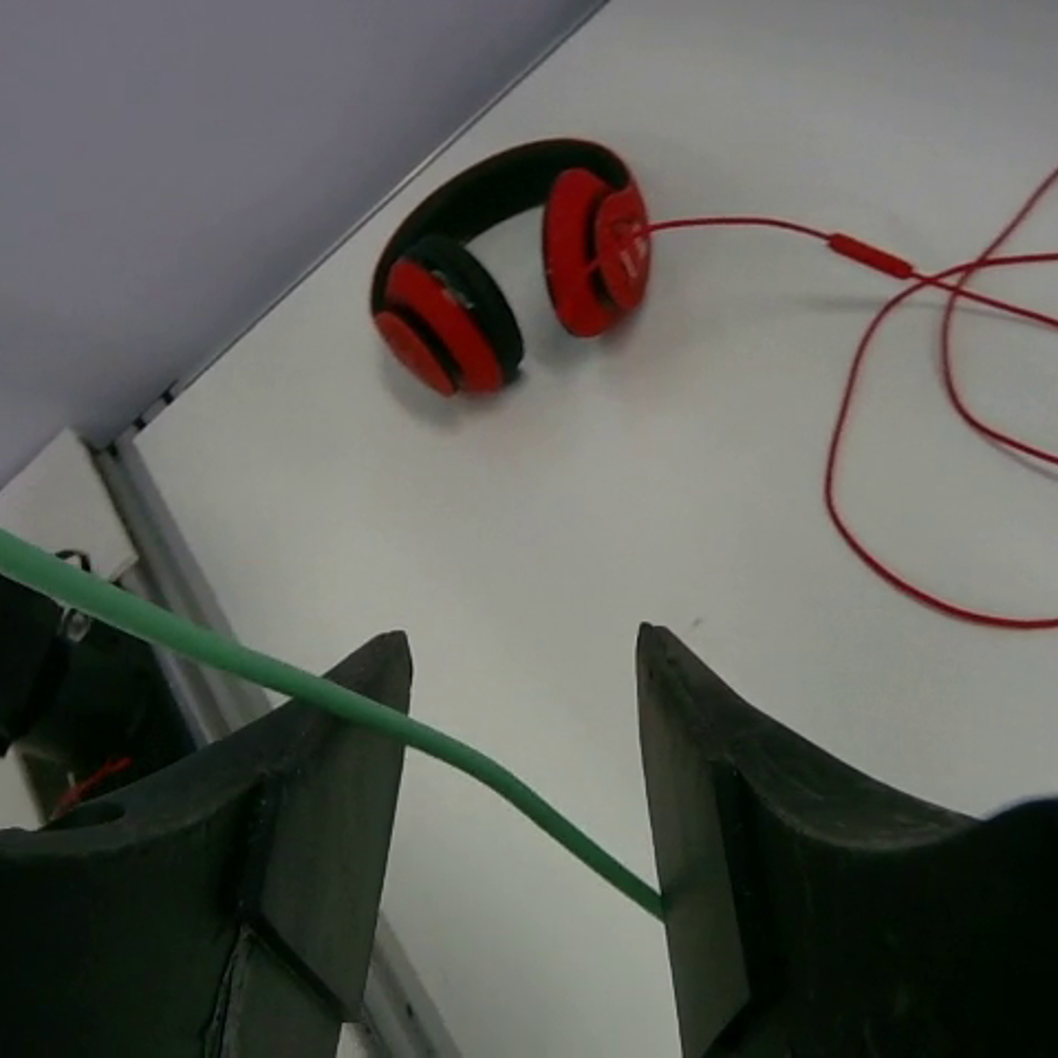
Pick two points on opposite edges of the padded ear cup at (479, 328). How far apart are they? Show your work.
Real span ≈ 8.5 cm
Opposite edges: (436, 234), (504, 382)
Span in the image = √((504 − 436)² + (382 − 234)²) = 163 px
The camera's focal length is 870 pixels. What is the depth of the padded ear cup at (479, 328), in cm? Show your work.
Depth = focal length × real span ÷ span in the image = 870 × 8.5 ÷ 163 = 45.4 cm
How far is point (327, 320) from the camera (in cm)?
61.5
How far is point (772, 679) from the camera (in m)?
0.363
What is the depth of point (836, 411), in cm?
41.1
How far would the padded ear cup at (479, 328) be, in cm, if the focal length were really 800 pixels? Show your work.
Depth = focal length × real span ÷ span in the image = 800 × 8.5 ÷ 163 = 41.7 cm
